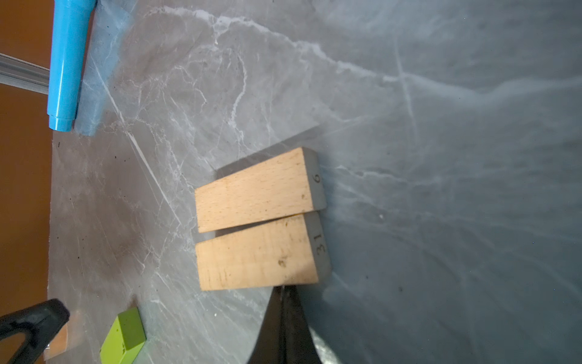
Input: Camera-wise, point (61, 106) or the paired tan bars at pixel (256, 255), which is closer?
Output: the paired tan bars at pixel (256, 255)
Input: From this vantage point, how far off is point (483, 231)? In inches, please.
Output: 2.5 inches
Input: How far back from the lens is point (79, 32)? In inches, please.
Output: 11.9 inches
Input: How much larger is the depth of point (164, 165) than that of point (298, 179)? In inches, please.
Output: 3.5 inches
Input: Which is more close to camera, point (78, 183) or point (451, 179)?
Output: point (451, 179)
Input: What's the straight distance from point (298, 179) over to the paired tan bars at pixel (256, 255)? In inches, please.
Output: 1.5 inches
Input: Estimate, in the real 3D scene, the distance from point (61, 106) to point (78, 183). In inches, please.
Output: 4.6 inches
